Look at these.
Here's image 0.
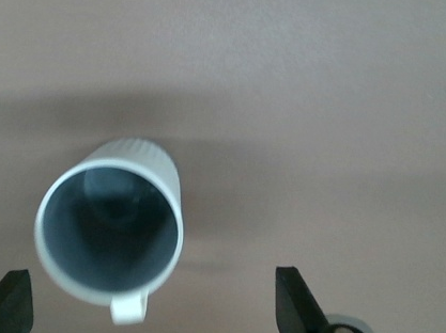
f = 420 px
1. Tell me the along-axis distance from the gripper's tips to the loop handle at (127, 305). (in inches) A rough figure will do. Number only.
3
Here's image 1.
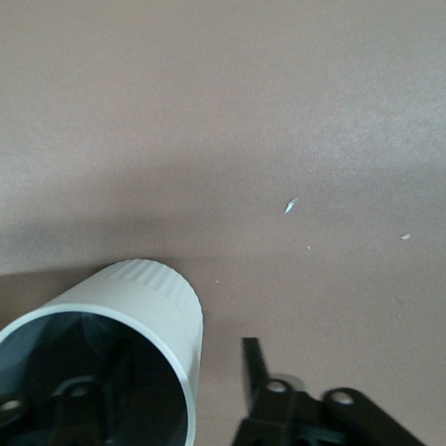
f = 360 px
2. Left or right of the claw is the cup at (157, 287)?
left
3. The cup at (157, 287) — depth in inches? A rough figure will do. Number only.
7
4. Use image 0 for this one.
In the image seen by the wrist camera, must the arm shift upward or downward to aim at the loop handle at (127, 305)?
down
